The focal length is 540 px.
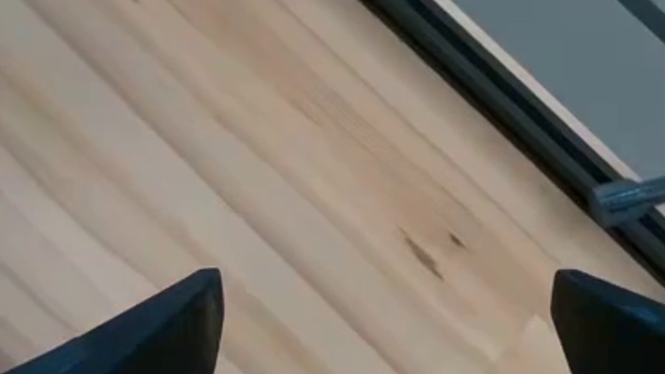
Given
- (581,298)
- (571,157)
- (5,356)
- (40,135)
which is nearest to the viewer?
(581,298)

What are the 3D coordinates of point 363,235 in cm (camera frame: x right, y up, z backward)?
(1.6, -2.5, -28.0)

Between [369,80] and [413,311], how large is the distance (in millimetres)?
128

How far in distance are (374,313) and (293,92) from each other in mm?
124

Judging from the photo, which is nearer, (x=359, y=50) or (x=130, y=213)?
(x=130, y=213)

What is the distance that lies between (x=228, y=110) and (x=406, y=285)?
130mm

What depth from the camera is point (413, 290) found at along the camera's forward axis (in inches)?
10.91

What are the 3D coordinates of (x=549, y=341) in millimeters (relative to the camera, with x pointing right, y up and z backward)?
(115, -82, -281)

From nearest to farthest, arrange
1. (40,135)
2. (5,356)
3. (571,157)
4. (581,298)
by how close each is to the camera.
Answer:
(581,298) < (5,356) < (40,135) < (571,157)

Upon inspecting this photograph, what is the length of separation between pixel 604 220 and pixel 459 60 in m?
0.116

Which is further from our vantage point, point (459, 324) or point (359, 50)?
point (359, 50)

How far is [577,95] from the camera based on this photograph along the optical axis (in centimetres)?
134.9

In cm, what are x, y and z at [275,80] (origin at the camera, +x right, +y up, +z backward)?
(-3.1, 5.7, -29.3)

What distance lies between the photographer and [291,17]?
0.304 m

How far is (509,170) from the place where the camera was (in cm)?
30.1

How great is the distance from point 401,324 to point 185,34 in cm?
19.1

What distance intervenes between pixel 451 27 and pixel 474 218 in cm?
10.6

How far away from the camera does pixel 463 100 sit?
0.307 metres

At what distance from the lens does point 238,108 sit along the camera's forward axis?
0.287 meters

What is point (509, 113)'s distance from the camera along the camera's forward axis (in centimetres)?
29.8

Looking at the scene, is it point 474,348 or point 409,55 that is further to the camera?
point 409,55

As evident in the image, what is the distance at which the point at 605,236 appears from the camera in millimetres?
300

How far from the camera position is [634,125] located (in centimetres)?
135.6
